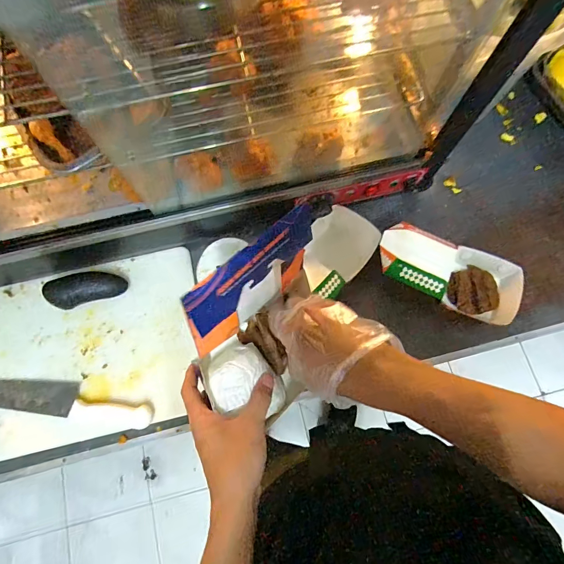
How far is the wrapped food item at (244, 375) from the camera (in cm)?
39.9
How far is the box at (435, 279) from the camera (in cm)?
60.9
